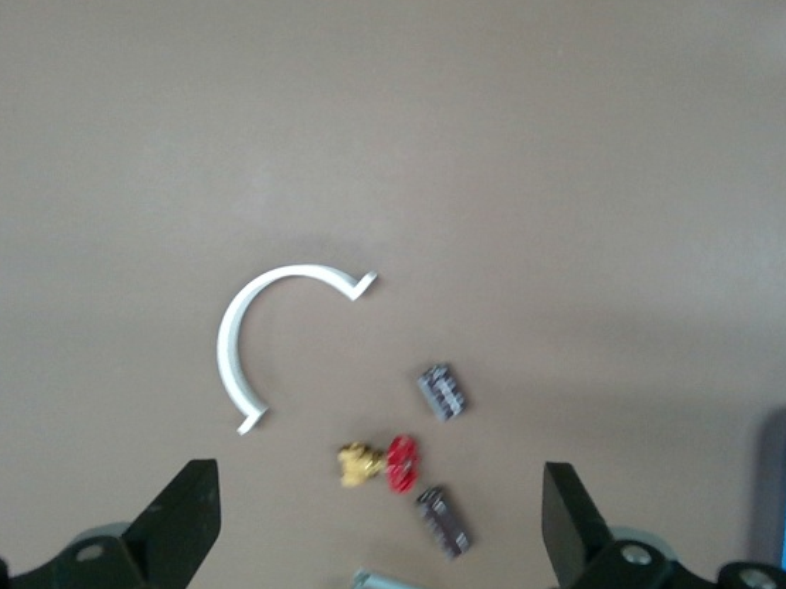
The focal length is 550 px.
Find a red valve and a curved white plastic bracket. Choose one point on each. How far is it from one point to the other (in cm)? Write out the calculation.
Red valve: at (402, 456), depth: about 50.1 cm
Curved white plastic bracket: at (235, 384), depth: about 53.6 cm
Difference across the image: about 17.5 cm
Depth difference = 53.6 - 50.1 = 3.5 cm
Straight-line distance = sqrt(difference across the image^2 + depth difference^2) = sqrt(17.5^2 + 3.5^2) = 17.8 cm
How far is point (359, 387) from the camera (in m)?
0.545
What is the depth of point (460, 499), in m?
0.540
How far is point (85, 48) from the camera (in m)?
0.558
